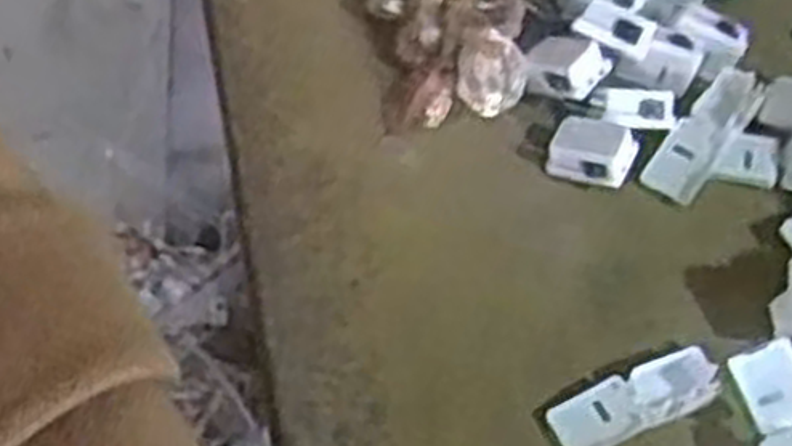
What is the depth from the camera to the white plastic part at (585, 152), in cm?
42.2
